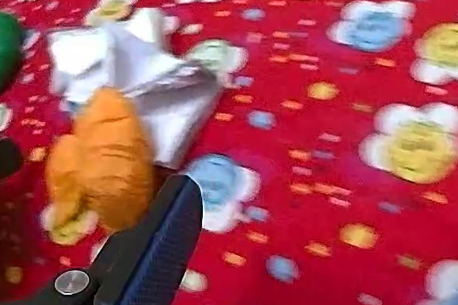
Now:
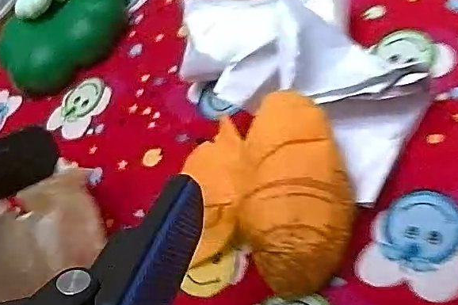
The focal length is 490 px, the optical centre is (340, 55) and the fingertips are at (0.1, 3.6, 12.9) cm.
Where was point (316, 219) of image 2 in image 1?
[122, 172]
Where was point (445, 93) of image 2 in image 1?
[233, 83]
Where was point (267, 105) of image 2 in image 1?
[91, 99]
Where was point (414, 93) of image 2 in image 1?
[200, 82]
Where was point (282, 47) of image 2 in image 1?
[104, 58]
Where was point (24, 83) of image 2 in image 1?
out of view
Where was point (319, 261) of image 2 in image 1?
[129, 202]
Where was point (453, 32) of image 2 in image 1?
[246, 36]
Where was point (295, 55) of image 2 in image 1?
[111, 62]
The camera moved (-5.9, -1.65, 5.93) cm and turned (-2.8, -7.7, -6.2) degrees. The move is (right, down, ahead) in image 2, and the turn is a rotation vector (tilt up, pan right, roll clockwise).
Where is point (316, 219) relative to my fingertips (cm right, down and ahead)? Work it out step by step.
Same point in image 1: (122, 172)
Lens distortion: too large to triangulate
Depth by eye: about 12.8 cm
Right of the camera: about -0.7 cm
Down from the camera: about 4.5 cm
Offset = (right, down, depth) - fingertips = (-0.7, 4.5, 12.8) - (0.1, 3.6, 12.9) = (-0.8, 0.9, -0.1) cm
Would the fingertips close on that exact spot? yes
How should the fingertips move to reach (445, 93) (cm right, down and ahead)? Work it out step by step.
Same point in image 1: (233, 83)
Lens distortion: small
Without the rotation = (233, 83) rotated by (2.8, 7.7, 6.2) degrees = (299, 51)
Shift in x = 299 - 445 = -146 px
Pixels from centre = 299 - 340 = -41 px
Depth = (focal length * move right - pixels from centre * move ahead) / shift = (490 * (-5.9) - (-41) * 5.93) / (-146) = (-2891 - (-243.13)) / (-146) = -2647.87 / (-146) = 18.1 cm
Right of the camera = (x - centre x) * depth / focal length = (445 - 340) * 18.1 / 490 = 3.9 cm
Down from the camera = (y - centre y) * depth / focal length = (93 - 55) * 18.1 / 490 = 1.4 cm
Offset = (right, down, depth) - fingertips = (3.9, 1.4, 18.1) - (0.1, 3.6, 12.9) = (3.8, -2.2, 5.2) cm
Would the fingertips close on that exact spot? no
